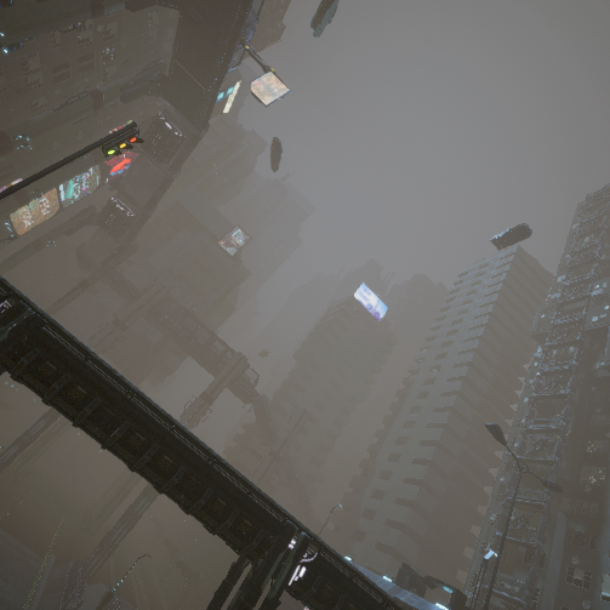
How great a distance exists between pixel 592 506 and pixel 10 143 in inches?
2372

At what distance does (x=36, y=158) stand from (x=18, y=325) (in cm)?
4224

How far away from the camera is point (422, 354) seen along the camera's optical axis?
7866 centimetres

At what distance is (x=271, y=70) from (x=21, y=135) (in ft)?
72.0

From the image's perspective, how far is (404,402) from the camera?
71.7m

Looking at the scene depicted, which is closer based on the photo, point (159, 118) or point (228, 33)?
point (228, 33)

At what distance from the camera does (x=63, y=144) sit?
4845 centimetres

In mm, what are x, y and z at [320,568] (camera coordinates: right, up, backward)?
(744, -10597, -16626)

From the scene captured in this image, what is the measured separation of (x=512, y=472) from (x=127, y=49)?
66105 mm

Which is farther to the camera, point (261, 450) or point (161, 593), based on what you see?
point (261, 450)

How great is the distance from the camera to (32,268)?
78.9 metres

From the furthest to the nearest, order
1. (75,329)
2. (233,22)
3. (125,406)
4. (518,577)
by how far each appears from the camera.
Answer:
(75,329) → (518,577) → (233,22) → (125,406)

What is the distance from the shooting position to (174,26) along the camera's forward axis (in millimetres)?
48199

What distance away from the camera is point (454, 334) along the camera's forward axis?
75.7 meters

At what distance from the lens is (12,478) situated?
56795mm

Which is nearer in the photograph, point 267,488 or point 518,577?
point 518,577

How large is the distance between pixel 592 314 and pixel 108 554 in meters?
60.2

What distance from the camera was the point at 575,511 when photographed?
3537cm

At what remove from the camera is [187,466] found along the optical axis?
51.9ft

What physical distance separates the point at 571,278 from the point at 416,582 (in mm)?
49942

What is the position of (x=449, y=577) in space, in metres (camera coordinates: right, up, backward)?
(19.04, -35.21, -51.94)

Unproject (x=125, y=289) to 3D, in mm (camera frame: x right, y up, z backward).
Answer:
(-27319, 2755, -62224)

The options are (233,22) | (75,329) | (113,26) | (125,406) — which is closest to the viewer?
(125,406)
